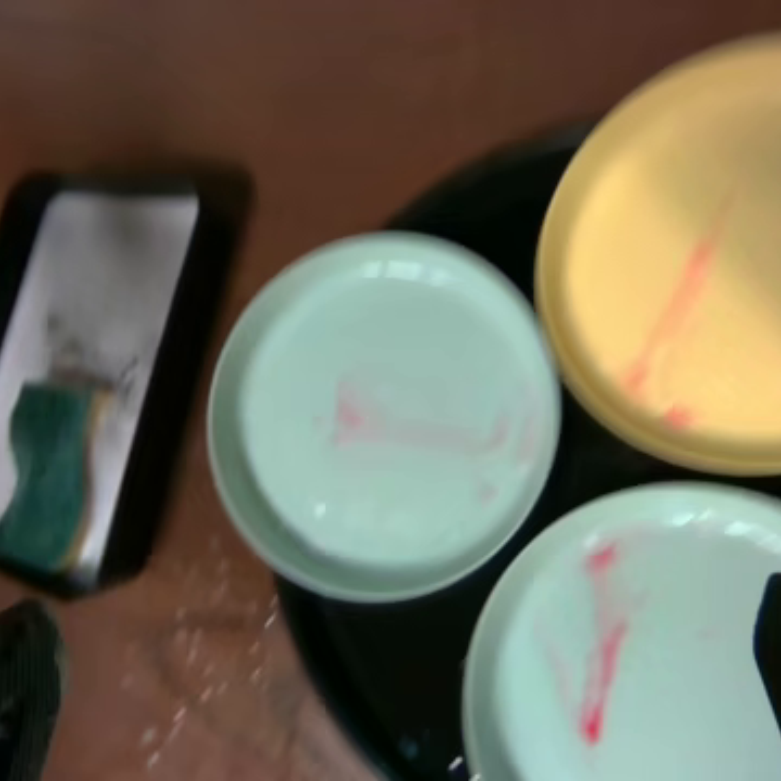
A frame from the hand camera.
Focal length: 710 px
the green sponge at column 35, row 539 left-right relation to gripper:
left
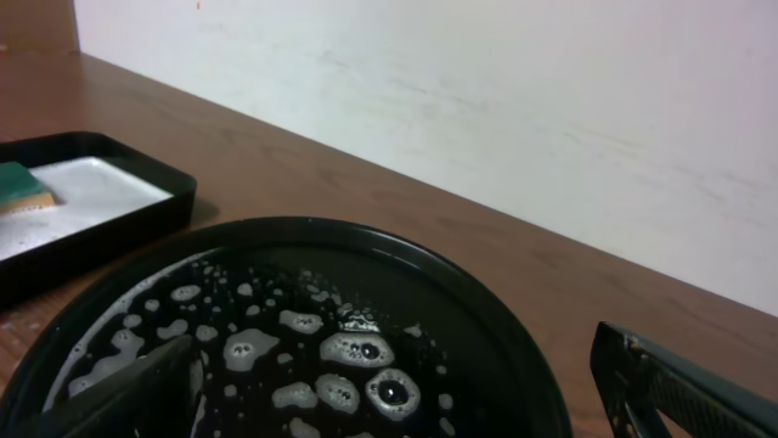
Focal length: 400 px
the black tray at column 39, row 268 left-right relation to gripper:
left
